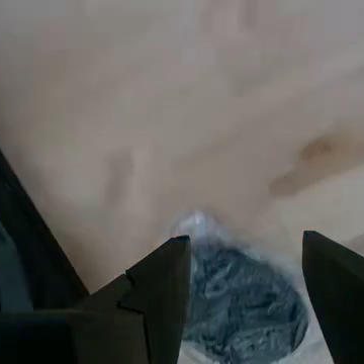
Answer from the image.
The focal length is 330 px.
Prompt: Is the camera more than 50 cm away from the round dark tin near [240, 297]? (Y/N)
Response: N

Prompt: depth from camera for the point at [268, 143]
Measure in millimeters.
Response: 168

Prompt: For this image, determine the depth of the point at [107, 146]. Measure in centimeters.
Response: 18.4

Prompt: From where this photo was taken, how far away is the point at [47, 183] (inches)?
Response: 7.8

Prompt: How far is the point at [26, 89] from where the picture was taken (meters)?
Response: 0.183

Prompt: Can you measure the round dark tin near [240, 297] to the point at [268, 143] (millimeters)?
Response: 93

